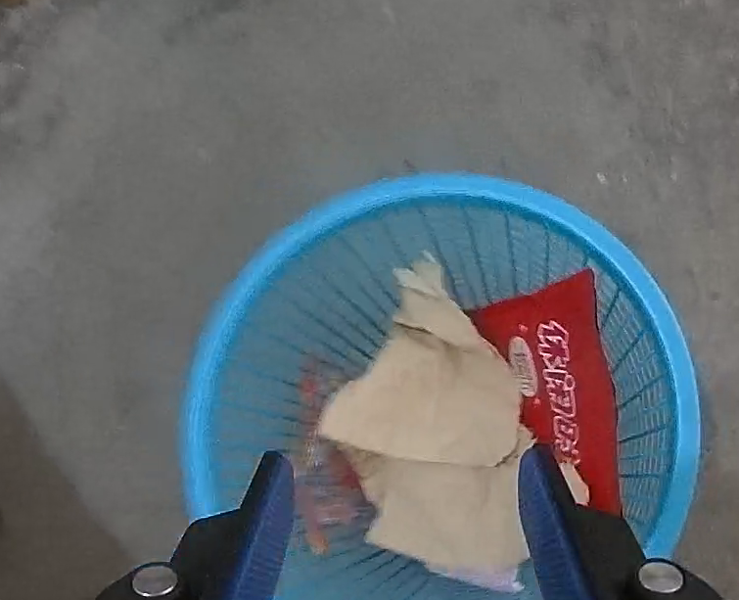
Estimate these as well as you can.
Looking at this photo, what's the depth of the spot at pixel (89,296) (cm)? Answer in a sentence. From where the picture was taken, the spot at pixel (89,296) is about 65.2 cm away.
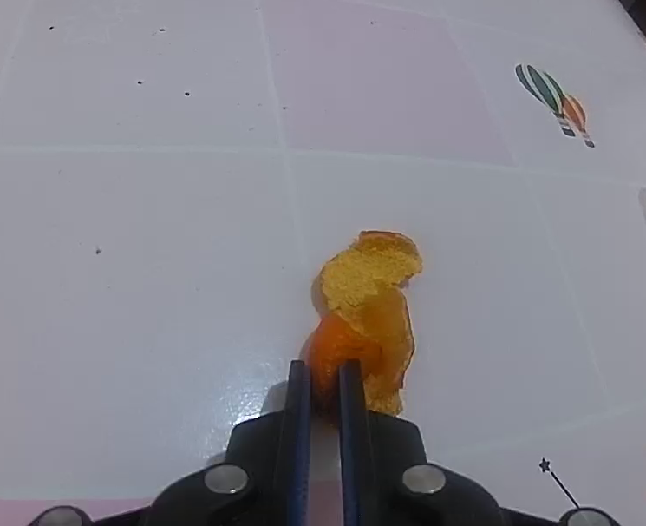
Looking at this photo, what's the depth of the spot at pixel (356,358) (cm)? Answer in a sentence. From where the picture was taken, the spot at pixel (356,358) is about 12.8 cm away.
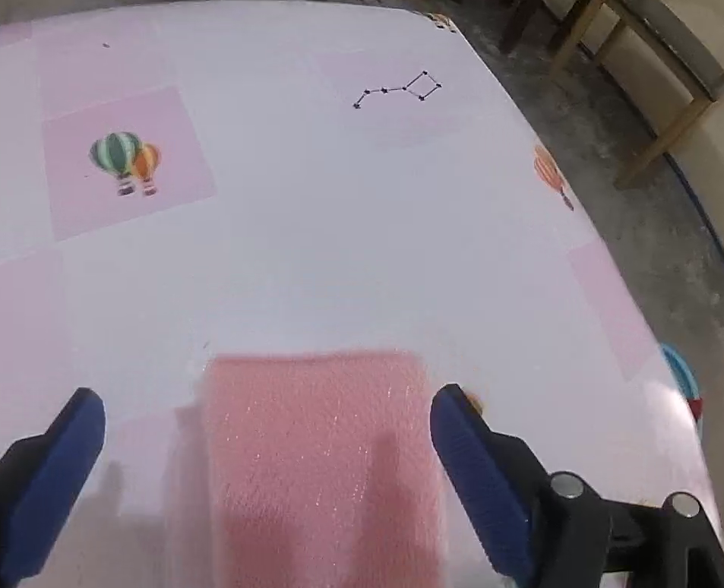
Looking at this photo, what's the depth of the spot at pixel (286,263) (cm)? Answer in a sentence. From where the picture was taken, the spot at pixel (286,263) is about 25.8 cm away.
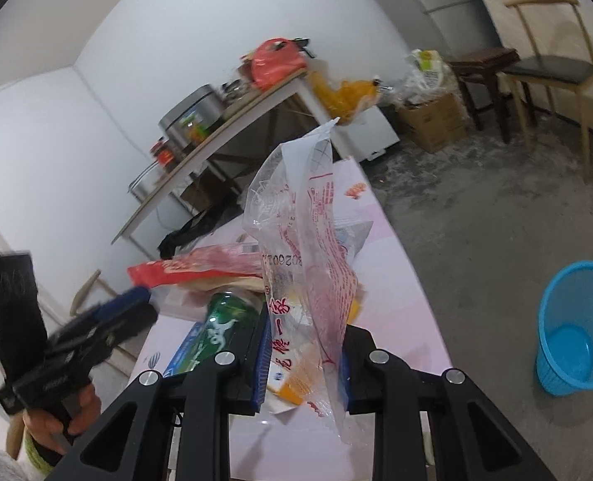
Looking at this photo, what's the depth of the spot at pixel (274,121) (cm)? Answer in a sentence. From where the picture was taken, the spot at pixel (274,121) is about 165.8 cm away.
